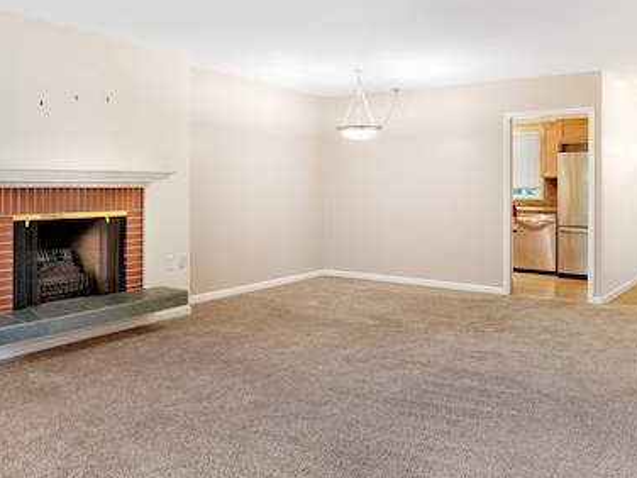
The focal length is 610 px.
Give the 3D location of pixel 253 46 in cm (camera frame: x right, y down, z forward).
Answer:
(-56, -164, 503)

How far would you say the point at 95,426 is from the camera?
116 inches

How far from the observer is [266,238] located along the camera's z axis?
23.1 feet

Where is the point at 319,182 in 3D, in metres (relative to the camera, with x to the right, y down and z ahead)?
(-0.01, -0.75, 8.00)

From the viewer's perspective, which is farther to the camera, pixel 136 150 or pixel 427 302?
pixel 427 302

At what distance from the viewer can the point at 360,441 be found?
2.95 metres

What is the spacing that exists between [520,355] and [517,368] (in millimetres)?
358

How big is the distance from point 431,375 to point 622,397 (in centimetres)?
103

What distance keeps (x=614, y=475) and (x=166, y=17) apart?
144 inches

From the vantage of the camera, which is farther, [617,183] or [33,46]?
[617,183]

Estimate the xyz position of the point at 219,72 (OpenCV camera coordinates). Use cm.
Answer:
(-104, -175, 617)

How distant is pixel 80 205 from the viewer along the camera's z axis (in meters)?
4.49

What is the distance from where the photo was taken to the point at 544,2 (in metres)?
4.03

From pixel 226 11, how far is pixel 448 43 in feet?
6.51

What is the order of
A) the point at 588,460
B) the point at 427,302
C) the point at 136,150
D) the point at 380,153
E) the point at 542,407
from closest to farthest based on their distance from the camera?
the point at 588,460, the point at 542,407, the point at 136,150, the point at 427,302, the point at 380,153

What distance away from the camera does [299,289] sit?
276 inches

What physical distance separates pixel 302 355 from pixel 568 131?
5987 mm

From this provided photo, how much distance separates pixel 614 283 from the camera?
7.04 m

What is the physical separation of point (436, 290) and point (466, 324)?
1.66 metres

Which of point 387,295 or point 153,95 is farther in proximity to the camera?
point 387,295

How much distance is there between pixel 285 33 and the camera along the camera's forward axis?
4602mm

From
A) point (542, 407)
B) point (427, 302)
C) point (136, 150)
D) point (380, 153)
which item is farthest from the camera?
point (380, 153)

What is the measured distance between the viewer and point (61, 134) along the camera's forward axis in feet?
14.1
